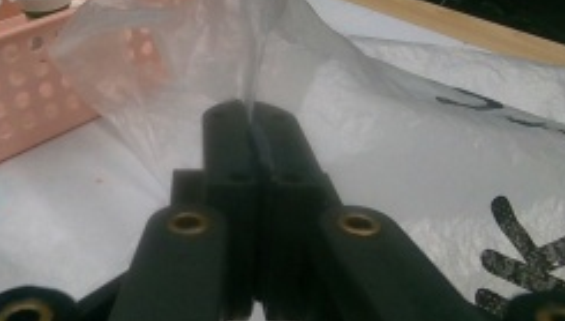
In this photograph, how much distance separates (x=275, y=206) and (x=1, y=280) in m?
0.199

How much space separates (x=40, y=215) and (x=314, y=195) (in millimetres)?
221

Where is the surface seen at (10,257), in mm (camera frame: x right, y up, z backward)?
(-133, -48, -232)

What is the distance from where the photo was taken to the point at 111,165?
289 millimetres

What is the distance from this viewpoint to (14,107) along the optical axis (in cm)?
26.9

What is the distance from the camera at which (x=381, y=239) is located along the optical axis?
2.83 inches

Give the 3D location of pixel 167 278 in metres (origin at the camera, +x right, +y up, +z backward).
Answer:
(-0.014, -0.014, -0.061)

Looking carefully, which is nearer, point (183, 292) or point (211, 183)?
point (183, 292)

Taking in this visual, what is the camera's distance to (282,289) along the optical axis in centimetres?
8.2

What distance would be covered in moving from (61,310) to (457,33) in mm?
479

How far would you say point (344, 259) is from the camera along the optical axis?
67 millimetres

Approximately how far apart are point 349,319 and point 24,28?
24.9 centimetres

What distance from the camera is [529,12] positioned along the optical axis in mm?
1747

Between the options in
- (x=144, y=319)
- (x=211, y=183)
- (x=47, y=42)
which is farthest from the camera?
(x=47, y=42)

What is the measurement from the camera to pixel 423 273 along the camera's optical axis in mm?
66

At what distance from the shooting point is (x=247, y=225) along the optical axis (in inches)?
3.21

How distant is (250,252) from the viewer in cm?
8.3

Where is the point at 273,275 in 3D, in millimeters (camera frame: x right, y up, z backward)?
(-2, -18, -81)

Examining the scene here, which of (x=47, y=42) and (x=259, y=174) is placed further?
(x=47, y=42)

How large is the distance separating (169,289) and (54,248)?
0.208m

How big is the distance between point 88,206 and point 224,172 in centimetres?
20.3

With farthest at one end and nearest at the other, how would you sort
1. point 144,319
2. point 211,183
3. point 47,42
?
point 47,42 > point 211,183 > point 144,319

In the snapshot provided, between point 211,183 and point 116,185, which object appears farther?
point 116,185
